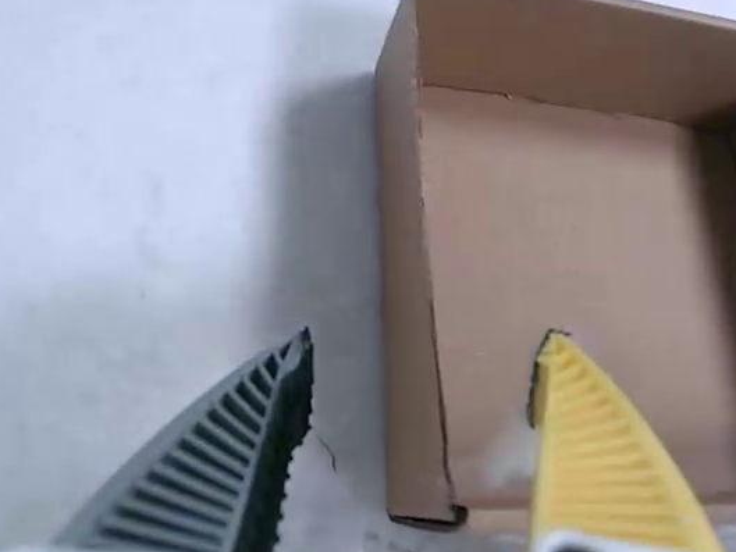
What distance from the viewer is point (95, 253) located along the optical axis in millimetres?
189

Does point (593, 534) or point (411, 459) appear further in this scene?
point (411, 459)

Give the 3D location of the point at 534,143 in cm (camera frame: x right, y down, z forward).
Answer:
(6.7, -5.3, 25.0)

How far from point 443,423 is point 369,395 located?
0.05m

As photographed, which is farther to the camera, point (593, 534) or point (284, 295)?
point (284, 295)

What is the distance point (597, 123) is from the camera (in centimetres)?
26.1

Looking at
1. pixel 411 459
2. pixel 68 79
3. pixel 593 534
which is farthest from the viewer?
pixel 68 79

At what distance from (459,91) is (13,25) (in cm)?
16.5

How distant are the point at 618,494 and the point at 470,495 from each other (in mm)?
113

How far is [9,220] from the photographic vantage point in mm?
187

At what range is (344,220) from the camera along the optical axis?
214 millimetres

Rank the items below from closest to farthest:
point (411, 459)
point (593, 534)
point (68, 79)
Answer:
1. point (593, 534)
2. point (411, 459)
3. point (68, 79)

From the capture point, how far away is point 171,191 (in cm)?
20.4

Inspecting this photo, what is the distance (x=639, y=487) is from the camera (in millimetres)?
87

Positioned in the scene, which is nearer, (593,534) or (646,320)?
(593,534)

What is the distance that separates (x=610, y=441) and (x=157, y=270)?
0.14 meters

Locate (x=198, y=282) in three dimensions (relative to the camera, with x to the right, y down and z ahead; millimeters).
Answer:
(-52, 2, 193)

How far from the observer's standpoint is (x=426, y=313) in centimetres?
16.1

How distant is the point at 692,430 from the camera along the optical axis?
218 millimetres

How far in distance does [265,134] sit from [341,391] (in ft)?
0.31

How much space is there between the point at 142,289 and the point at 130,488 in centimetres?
10.9

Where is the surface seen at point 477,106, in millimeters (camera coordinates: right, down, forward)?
(44, -68, 250)

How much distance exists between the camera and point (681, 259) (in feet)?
0.80
